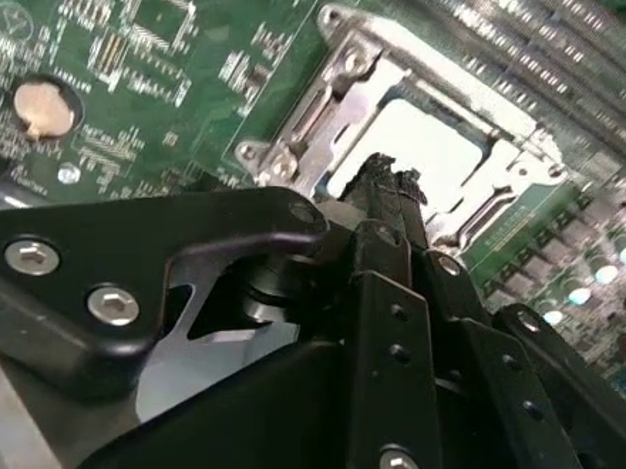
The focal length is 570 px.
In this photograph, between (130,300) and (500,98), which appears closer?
(130,300)

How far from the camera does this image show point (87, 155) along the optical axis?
21.0cm

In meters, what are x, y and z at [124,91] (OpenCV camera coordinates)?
(-0.064, -0.049, 0.194)

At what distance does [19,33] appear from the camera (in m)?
0.186

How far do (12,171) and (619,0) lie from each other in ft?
0.693

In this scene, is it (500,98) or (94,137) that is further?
(94,137)

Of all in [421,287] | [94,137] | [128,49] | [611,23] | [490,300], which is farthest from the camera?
[490,300]

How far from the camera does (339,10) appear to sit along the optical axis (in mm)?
170

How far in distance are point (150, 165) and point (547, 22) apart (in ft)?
0.469

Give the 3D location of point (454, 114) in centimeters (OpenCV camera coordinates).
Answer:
(4.7, -4.0, 18.3)

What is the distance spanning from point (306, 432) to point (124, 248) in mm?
36

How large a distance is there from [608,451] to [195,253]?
0.076 m

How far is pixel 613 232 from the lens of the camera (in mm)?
208

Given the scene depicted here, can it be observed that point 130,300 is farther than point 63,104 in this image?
No

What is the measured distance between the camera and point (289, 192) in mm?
116

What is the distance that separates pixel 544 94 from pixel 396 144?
5.0cm

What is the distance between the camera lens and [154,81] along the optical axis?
0.191m

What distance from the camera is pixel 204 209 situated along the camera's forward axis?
0.098m

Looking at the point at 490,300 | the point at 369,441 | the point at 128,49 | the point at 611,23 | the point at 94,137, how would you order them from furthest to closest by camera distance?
the point at 490,300, the point at 94,137, the point at 128,49, the point at 611,23, the point at 369,441

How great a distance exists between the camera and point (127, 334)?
0.069 meters

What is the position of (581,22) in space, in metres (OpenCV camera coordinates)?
(0.081, -0.064, 0.164)

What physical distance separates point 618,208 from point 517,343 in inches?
5.22

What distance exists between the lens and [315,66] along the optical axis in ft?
0.599
